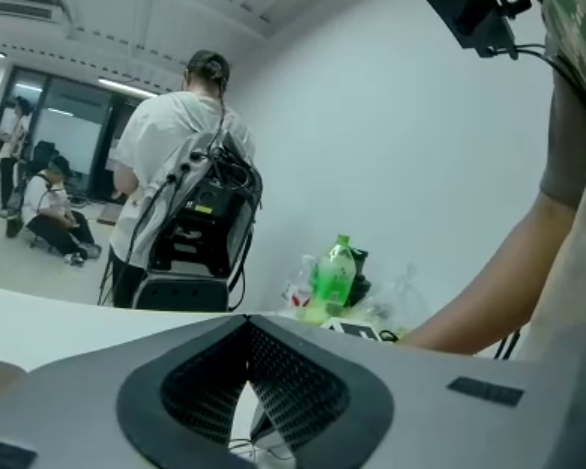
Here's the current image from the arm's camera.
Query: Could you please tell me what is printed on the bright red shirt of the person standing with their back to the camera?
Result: The shirt of the person standing with their back to the camera is actually white, not bright red.
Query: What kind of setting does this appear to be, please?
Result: An indoor room resembling an office or workspace.
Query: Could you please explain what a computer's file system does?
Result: A file system organises how data is stored, named and retrieved on a storage device.
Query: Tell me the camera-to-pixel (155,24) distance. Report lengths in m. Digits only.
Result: 1.71
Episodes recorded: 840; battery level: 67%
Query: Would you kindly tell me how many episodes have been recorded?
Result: 840 episodes have been recorded.
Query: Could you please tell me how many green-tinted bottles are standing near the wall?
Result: There is one green-tinted bottle near the wall.
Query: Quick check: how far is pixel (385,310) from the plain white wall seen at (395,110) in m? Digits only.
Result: 0.82
